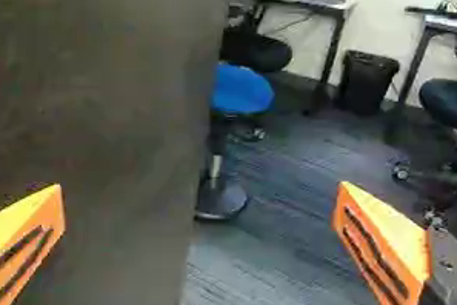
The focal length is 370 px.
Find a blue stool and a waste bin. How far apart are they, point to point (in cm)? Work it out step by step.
Blue stool: at (242, 93), depth ≈ 128.0 cm
Waste bin: at (366, 83), depth ≈ 266.1 cm
Offset in the image plane ≈ 111.2 cm
Depth offset = 266.1 − 128.0 = 138.1 cm
Total distance = √(offset in the image plane² + depth offset²) = √(111.2² + 138.1²) = 177.3 cm
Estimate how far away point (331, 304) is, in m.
1.187
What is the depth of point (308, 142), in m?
2.188
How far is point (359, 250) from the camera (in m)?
0.159
